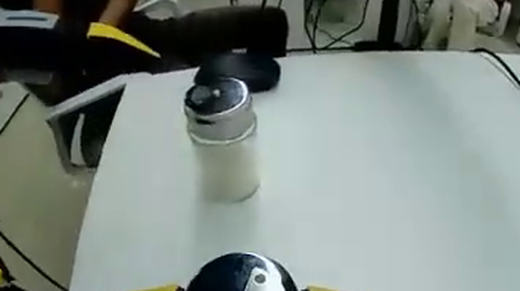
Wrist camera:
Tell me the distance between the small jar at (218, 108) and the black mouse at (257, 69).
[a] 17.9cm
[b] 34.5cm
a
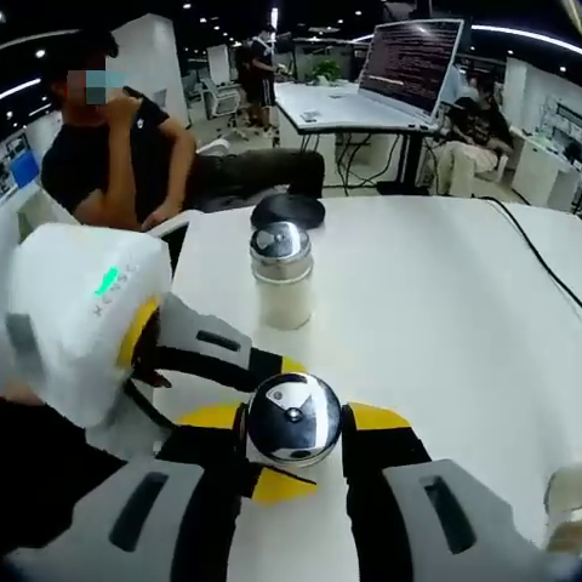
Tell me the distance between the small jar at (281, 260) and the black mouse at (303, 211).
[a] 18.0cm
[b] 35.5cm
a
